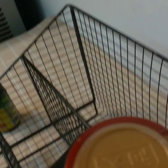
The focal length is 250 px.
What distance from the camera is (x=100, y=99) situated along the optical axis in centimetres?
53.3

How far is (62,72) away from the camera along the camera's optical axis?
650 mm

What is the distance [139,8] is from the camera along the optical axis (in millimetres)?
474

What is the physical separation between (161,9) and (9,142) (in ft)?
1.229

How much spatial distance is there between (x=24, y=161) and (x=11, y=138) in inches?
3.00

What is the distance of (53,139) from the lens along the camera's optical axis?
0.478 meters

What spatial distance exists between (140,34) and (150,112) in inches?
6.46

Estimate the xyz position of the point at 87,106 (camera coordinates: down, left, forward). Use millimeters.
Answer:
(46, -7, 512)

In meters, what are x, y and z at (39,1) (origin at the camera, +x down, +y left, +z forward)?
(-0.307, 0.164, 0.960)

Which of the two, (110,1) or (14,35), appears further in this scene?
(14,35)

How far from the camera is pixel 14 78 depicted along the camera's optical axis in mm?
660

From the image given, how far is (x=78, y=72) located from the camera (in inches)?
25.27

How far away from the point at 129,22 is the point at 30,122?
0.966 ft

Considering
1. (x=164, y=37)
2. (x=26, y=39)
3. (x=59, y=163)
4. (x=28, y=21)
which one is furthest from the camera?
(x=28, y=21)

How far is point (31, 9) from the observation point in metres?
0.996

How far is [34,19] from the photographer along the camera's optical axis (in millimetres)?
1023

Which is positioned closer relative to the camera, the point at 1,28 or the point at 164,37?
the point at 164,37

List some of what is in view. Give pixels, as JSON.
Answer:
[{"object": "brown cap", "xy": [128, 152]}]
